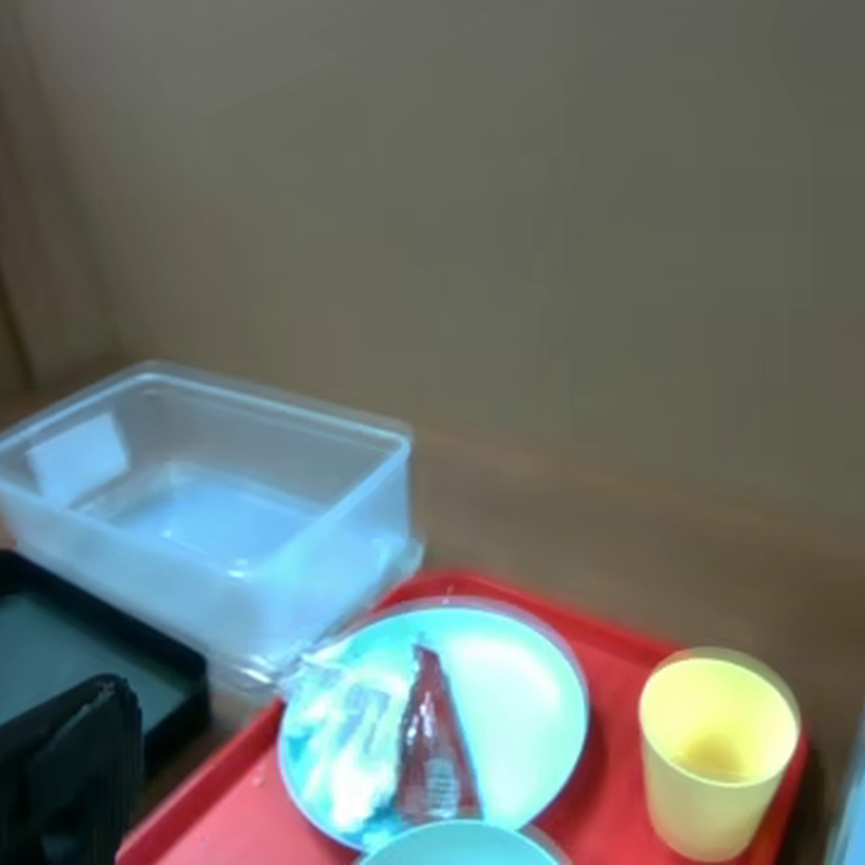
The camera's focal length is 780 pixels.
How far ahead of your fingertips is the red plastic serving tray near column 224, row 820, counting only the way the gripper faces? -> Estimated 23.6 cm.
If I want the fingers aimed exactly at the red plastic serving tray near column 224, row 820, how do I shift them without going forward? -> Move 16.3 cm left and 31.3 cm down.
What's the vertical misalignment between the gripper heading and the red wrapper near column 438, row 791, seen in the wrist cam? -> 28.1 cm down.
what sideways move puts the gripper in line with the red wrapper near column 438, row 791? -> Roughly 4.0 cm left.
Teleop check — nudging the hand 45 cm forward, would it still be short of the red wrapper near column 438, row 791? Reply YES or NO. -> NO
